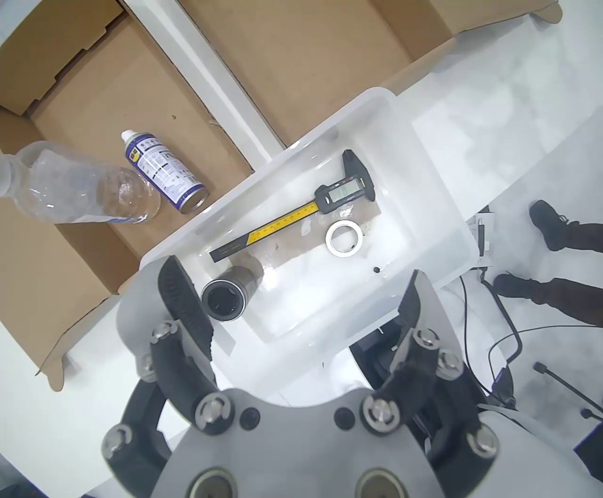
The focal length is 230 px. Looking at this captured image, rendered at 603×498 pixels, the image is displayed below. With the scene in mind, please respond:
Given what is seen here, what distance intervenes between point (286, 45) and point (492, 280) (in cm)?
130.8

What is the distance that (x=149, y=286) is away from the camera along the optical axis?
94mm

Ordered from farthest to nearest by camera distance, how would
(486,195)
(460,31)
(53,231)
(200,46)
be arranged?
1. (486,195)
2. (200,46)
3. (53,231)
4. (460,31)

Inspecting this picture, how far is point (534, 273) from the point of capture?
106.0 cm

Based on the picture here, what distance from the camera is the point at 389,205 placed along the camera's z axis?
12.00 inches

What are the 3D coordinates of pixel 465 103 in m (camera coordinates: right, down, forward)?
(0.225, -0.209, 0.284)

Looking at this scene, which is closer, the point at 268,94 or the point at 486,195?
the point at 268,94

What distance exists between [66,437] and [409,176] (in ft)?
2.39

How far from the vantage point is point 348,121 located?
0.21 metres

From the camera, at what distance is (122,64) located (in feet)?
0.88

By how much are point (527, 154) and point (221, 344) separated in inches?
19.08

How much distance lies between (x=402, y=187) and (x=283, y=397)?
1.176 feet

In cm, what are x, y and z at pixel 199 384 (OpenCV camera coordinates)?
(-3.1, 3.9, 7.0)

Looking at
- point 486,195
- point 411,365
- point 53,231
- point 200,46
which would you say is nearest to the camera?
point 411,365

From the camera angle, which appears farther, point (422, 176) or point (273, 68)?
point (273, 68)

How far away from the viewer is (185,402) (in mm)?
66

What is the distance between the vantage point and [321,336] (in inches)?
13.17

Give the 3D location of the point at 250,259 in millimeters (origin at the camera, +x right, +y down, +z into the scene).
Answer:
(-65, 0, 314)

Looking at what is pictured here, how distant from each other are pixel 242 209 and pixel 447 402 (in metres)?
0.28

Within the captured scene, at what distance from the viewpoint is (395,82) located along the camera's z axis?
223 mm

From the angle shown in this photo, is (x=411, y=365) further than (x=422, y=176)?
No

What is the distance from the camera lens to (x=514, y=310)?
1.09 metres

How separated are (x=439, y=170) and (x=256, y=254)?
0.905ft
